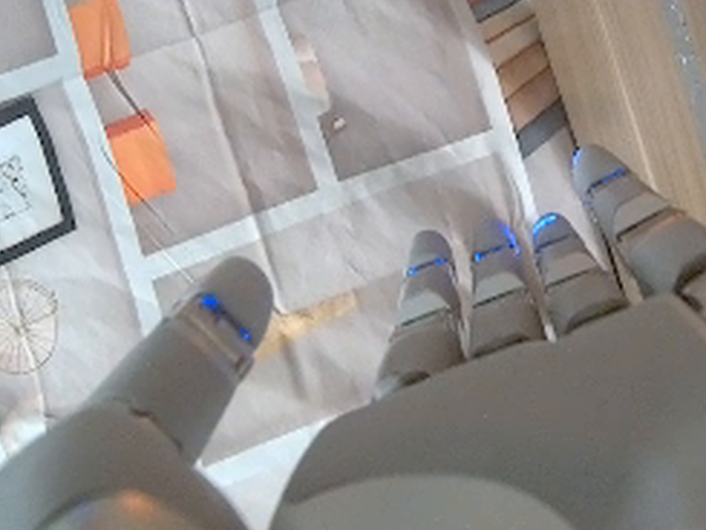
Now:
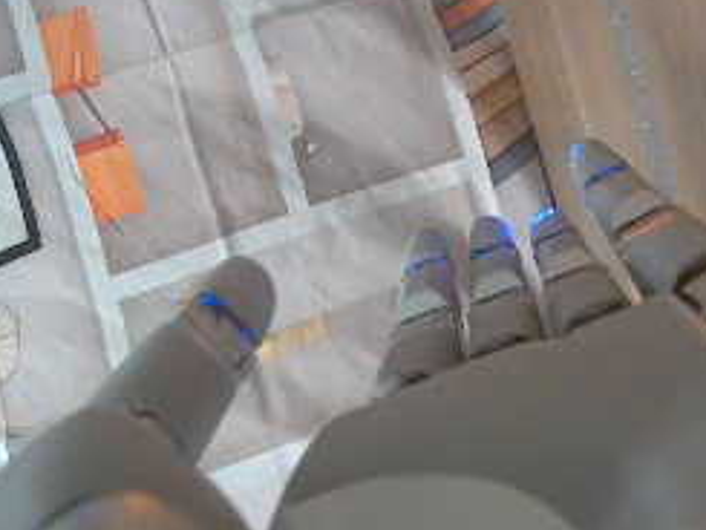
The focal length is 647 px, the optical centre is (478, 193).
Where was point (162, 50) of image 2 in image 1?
[190, 30]
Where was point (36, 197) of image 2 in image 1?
[69, 179]
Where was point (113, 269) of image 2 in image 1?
[146, 249]
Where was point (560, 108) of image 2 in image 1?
[591, 74]
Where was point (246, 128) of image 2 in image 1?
[273, 105]
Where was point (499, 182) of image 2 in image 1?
[528, 154]
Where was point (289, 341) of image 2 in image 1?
[321, 316]
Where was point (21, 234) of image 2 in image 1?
[56, 217]
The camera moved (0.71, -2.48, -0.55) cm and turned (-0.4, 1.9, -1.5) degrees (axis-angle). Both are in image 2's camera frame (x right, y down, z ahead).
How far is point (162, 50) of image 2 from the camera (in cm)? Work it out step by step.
In image 1: (190, 30)
Lens distortion: small, but non-square pixels can throw off triangulation
Estimated depth ≈ 50.9 cm
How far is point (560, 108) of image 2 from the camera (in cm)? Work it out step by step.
In image 1: (591, 74)
Lens distortion: small, but non-square pixels can throw off triangulation
Estimated depth ≈ 42.8 cm
